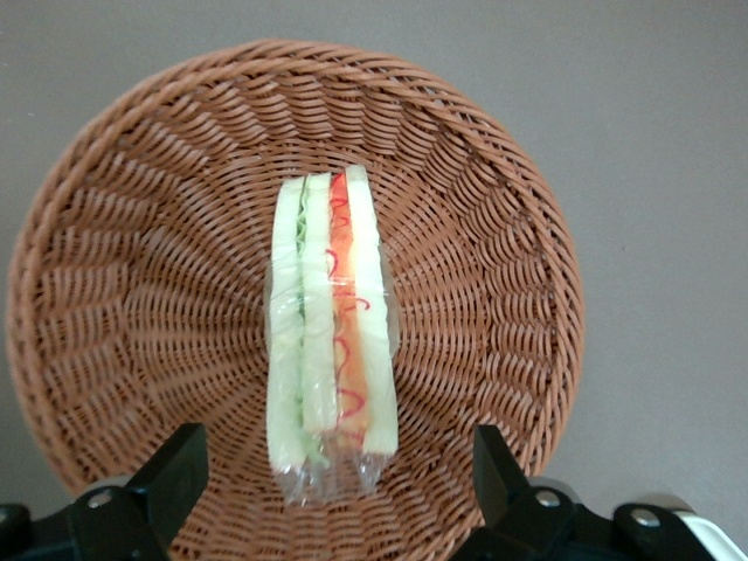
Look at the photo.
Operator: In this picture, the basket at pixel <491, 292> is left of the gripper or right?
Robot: Right.
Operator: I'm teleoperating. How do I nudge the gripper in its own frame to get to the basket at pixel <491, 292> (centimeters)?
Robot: 8.2cm right, then 3.0cm up, then 11.6cm forward.
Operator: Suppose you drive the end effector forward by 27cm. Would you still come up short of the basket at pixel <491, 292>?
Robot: No.
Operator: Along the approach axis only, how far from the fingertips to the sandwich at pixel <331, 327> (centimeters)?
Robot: Roughly 2.6cm.
